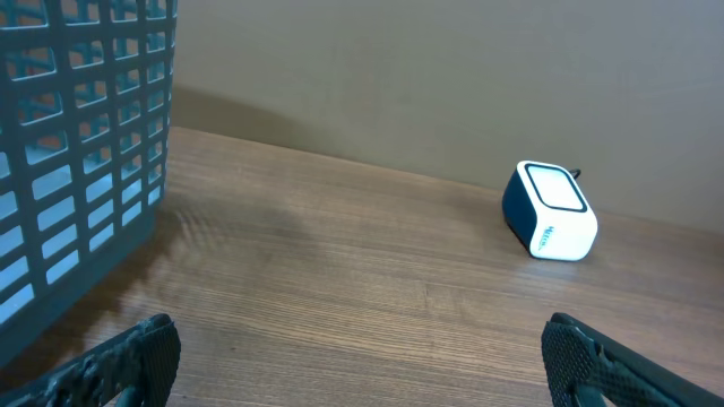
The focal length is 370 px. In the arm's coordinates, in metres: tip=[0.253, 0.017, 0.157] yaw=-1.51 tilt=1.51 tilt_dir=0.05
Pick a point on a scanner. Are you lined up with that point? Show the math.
Scanner: pixel (551, 211)
Where the gripper would land if lowered vertically: below the image
Error right in the image ~ 0.262 m
Error up in the image ~ 0.327 m
Image right, in the arm's axes = (cos(yaw), sin(yaw)) = (cos(-1.51), sin(-1.51)) = (0.061, -0.998)
Image up, in the arm's axes = (-sin(yaw), cos(yaw)) = (0.998, 0.061)
Move = error right * image right + error up * image up = 0.262 * (0.061, -0.998) + 0.327 * (0.998, 0.061) = (0.342, -0.242) m
Target = tip + move = (0.253, 0.017) + (0.342, -0.242) = (0.595, -0.225) m
Distance to move = sqrt(0.342**2 + (-0.242)**2) = 0.419 m
Lined up (within 0.02 m)? 0.419 >= 0.02, so no
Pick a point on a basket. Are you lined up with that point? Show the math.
Basket: pixel (79, 136)
Where the gripper would land if lowered vertically: below the image
Error right in the image ~ -0.171 m
Error up in the image ~ 0.149 m
Image right, in the arm's axes = (cos(yaw), sin(yaw)) = (cos(-1.51), sin(-1.51)) = (0.061, -0.998)
Image up, in the arm's axes = (-sin(yaw), cos(yaw)) = (0.998, 0.061)
Move = error right * image right + error up * image up = -0.171 * (0.061, -0.998) + 0.149 * (0.998, 0.061) = (0.138, 0.180) m
Target = tip + move = (0.253, 0.017) + (0.138, 0.180) = (0.391, 0.197) m
Distance to move = sqrt(0.138**2 + 0.180**2) = 0.227 m
Lined up (within 0.02 m)? 0.227 >= 0.02, so no
